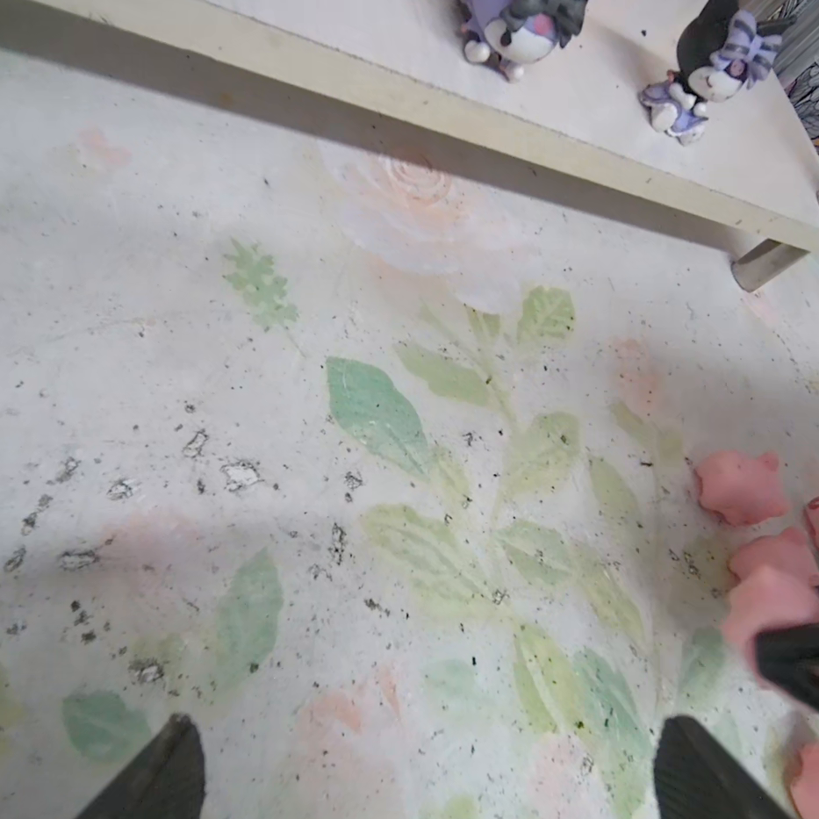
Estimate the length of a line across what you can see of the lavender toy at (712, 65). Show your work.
Actual size ≈ 3.5 cm
Edge pixels: (678, 39), (742, 88)
Size in the image = √((742 - 678)² + (88 - 39)²) = 81 px
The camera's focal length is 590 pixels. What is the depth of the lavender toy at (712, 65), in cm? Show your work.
Distance from the camera = focal length · actual size / size in the image = 590 · 3.5 / 81 = 25.5 cm
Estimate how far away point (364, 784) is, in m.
0.17
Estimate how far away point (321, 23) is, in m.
0.18
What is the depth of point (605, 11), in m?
0.31
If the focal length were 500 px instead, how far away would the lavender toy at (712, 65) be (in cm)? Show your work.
Distance from the camera = focal length · actual size / size in the image = 500 · 3.5 / 81 = 21.6 cm
